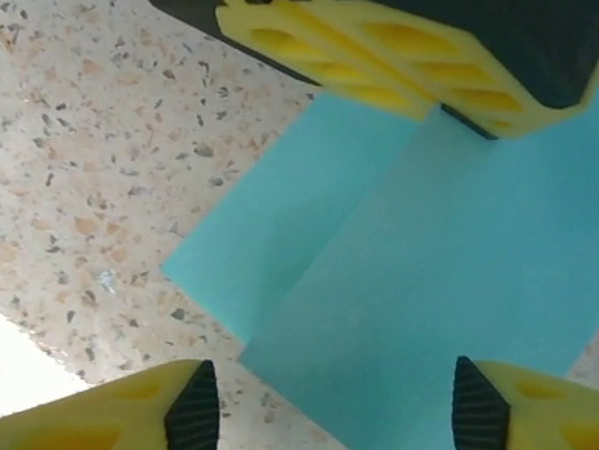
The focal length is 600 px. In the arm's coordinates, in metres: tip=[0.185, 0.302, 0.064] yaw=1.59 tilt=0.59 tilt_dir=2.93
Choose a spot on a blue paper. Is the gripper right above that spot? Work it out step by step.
Blue paper: at (498, 292)
Spot straight below the gripper: (301, 333)
Error right in the picture ≈ 0.048 m
Error up in the picture ≈ 0.010 m
Picture right, in the arm's axes = (cos(yaw), sin(yaw)) = (cos(1.59), sin(1.59)) = (-0.019, 1.000)
Picture up, in the arm's axes = (-sin(yaw), cos(yaw)) = (-1.000, -0.019)
Move = error right · picture right + error up · picture up = 0.048 · (-0.019, 1.000) + 0.010 · (-1.000, -0.019) = (-0.011, 0.048) m
Goal = tip + move = (0.185, 0.302) + (-0.011, 0.048) = (0.174, 0.350) m
Length of the move = √((-0.011)² + 0.048²) = 0.049 m
Lined up (within 0.02 m)? 0.049 ≥ 0.02, so no
